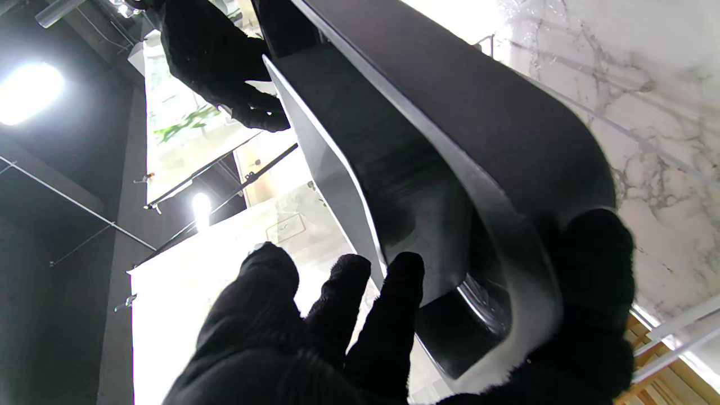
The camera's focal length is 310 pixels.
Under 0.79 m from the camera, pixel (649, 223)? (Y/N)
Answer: Y
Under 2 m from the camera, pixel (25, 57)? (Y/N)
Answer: N
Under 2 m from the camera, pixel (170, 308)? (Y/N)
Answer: Y
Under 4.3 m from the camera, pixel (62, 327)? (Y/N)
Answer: Y
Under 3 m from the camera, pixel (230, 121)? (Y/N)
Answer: Y
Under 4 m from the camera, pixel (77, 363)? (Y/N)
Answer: Y
